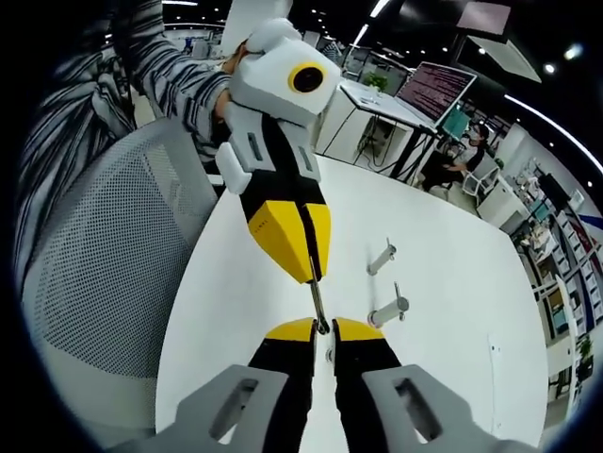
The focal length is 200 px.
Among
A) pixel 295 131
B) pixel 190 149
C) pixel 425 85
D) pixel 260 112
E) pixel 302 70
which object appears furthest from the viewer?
pixel 425 85

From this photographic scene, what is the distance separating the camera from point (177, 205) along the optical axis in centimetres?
23.6

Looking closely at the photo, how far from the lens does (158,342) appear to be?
0.177 meters

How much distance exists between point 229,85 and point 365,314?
11.83 inches

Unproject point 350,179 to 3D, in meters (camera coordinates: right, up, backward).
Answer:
(0.086, 0.121, -0.456)

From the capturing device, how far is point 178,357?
15.2 centimetres

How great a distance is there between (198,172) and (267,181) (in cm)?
23.7

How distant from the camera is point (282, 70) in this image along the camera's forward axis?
10.0 centimetres

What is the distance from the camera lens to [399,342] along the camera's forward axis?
0.233 m

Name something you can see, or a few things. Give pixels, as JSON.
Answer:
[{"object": "cotter pin", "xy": [318, 300]}]

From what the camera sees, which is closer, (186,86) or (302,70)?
(302,70)

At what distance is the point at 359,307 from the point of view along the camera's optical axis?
25.7cm

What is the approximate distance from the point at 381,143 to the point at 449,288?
242.1 centimetres

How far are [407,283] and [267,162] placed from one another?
0.973ft

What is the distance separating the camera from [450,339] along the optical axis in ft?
0.810

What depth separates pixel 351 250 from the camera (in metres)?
0.319

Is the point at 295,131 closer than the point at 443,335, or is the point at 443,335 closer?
the point at 295,131

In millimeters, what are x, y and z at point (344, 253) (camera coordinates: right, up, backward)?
(49, -35, -311)
